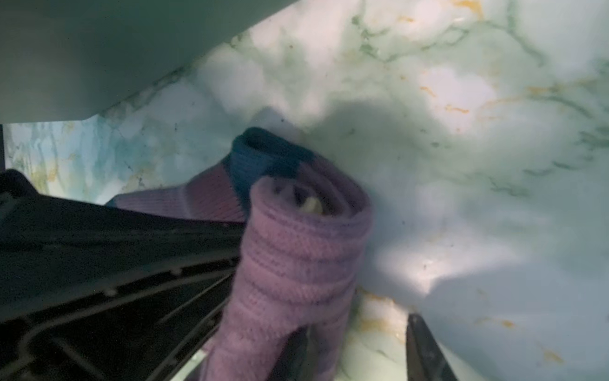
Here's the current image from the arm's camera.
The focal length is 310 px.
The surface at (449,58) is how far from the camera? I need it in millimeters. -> 82 mm
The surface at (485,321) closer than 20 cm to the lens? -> yes
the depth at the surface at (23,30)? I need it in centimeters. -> 10.7 cm
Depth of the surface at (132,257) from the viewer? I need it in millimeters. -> 98 mm
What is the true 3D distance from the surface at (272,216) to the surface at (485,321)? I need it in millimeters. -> 67 mm
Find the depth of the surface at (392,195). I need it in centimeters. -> 10.1 cm
